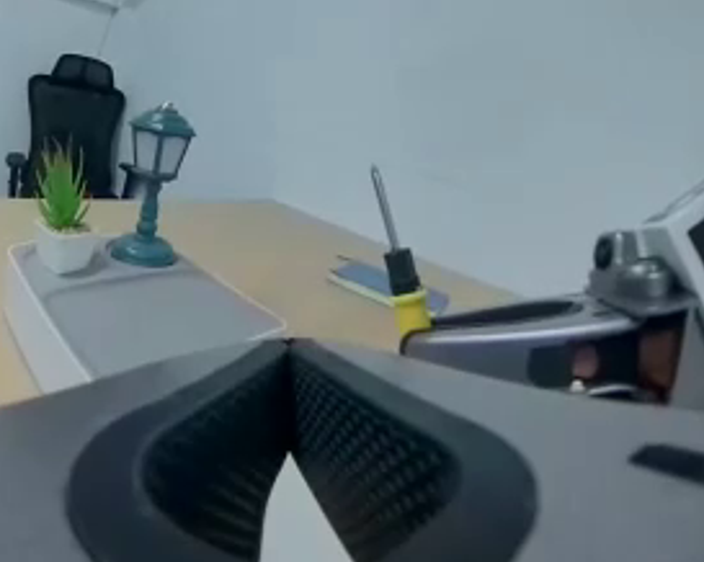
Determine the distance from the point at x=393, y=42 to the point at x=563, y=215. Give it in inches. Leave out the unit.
25.7
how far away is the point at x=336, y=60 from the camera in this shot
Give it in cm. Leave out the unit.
107.6
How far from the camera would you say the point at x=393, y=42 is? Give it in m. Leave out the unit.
0.978
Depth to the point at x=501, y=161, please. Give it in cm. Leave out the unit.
93.6
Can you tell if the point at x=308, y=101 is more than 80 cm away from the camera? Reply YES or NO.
YES
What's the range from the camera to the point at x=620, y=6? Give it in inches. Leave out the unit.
27.3
